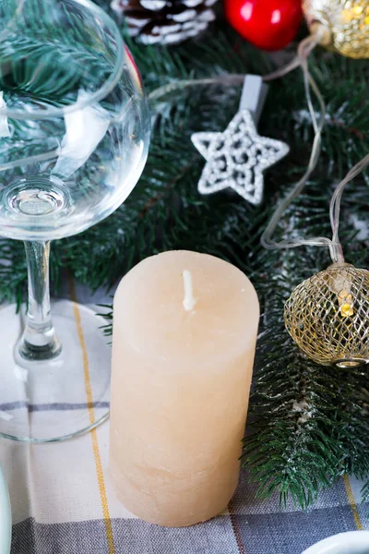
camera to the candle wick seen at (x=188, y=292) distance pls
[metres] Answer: approximately 0.47 meters
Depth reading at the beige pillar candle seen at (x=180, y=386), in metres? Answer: approximately 0.46 meters
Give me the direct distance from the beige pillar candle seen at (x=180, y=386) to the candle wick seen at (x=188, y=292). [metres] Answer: approximately 0.04 meters
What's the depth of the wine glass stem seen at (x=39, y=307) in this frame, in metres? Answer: approximately 0.56 meters
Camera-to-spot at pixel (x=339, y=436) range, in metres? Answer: approximately 0.51 meters
